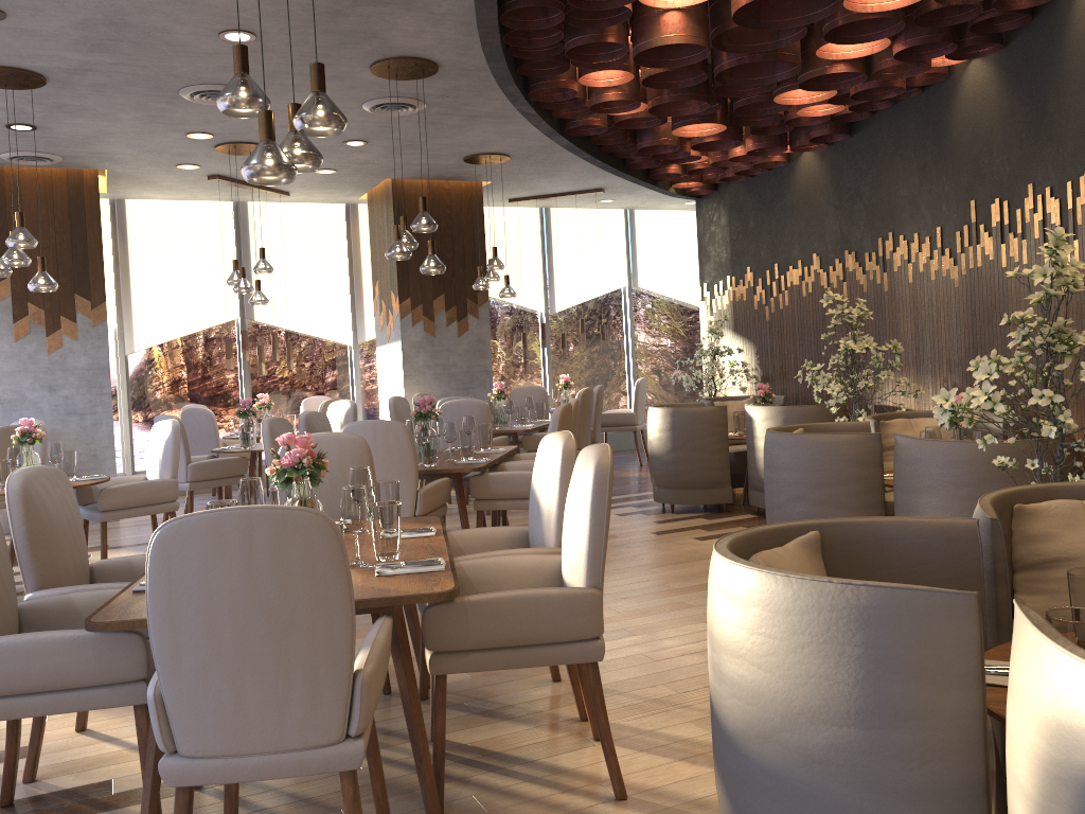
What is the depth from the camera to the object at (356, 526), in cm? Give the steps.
Edge pixels: (352, 485), (357, 566)
Actual size across the view ≈ 24.9 cm
Apparent size = √((357 - 352)² + (566 - 485)²) = 81 px
Focal length ≈ 940 px
Depth = focal length · actual size / apparent size = 940 · 24.9 / 81 = 289.0 cm
